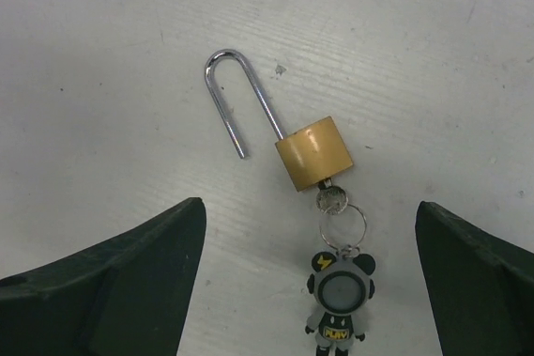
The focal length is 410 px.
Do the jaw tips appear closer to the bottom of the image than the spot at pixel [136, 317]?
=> No.
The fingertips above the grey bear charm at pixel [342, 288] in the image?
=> Yes.
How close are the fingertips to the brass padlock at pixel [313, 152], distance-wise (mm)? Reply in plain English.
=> From the end effector fingertips to the brass padlock at pixel [313, 152] it is 44 mm.
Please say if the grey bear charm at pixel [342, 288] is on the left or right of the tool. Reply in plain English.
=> The side of the gripper that the grey bear charm at pixel [342, 288] is on is the right.
